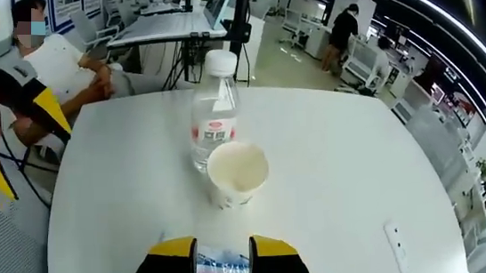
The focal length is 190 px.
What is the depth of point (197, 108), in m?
0.20
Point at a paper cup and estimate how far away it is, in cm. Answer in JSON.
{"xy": [238, 165], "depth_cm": 23.6}
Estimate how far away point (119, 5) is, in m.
1.90
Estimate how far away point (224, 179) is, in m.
0.22
